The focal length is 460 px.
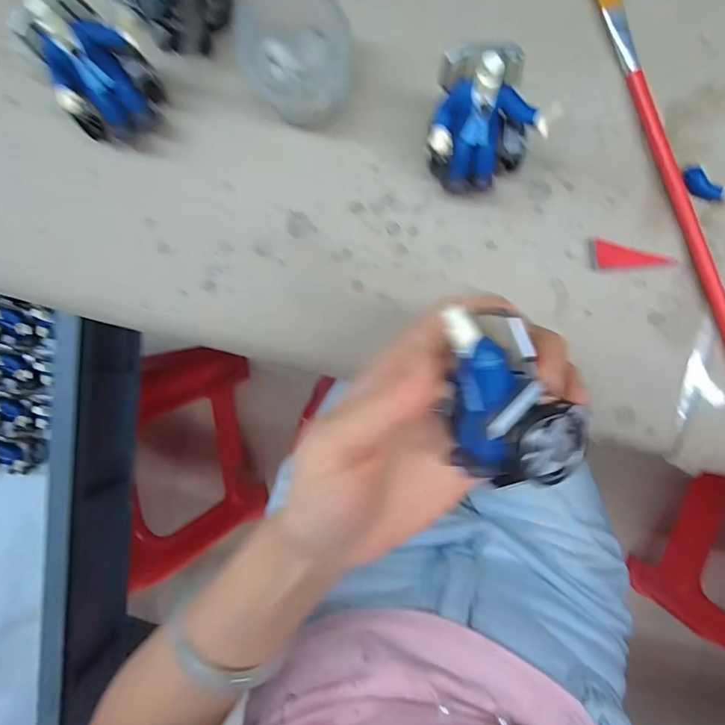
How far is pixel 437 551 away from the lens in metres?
0.35

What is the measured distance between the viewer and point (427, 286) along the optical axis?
25.6cm

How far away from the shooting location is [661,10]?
23.6 cm

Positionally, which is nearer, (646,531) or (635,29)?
(635,29)

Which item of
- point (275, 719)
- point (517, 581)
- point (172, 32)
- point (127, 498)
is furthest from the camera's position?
point (127, 498)

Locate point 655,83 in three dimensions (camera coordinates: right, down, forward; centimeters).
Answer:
(15.4, -14.6, 23.8)

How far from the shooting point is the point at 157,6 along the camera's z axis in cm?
21.7

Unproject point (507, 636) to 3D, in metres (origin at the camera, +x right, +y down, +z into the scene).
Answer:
(0.099, 0.188, 0.311)

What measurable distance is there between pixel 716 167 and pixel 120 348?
1.620 ft

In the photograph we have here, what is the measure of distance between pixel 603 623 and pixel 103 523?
0.45 m

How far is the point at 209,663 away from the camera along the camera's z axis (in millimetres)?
234

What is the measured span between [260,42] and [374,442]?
0.21 meters

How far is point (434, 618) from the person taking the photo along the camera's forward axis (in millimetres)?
302

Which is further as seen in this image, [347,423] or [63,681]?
[63,681]

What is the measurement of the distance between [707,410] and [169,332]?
0.986 ft

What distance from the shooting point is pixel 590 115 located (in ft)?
0.81

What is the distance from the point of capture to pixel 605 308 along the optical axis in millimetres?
246

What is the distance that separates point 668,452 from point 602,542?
17.0 centimetres

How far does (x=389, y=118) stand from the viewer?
254mm

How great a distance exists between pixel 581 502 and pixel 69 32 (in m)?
0.46

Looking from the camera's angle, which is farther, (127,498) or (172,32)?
(127,498)

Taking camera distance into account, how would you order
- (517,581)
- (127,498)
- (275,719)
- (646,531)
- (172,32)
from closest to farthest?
(172,32) → (275,719) → (517,581) → (127,498) → (646,531)

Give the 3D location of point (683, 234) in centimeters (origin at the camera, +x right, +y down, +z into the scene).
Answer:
(16.9, -6.8, 23.9)
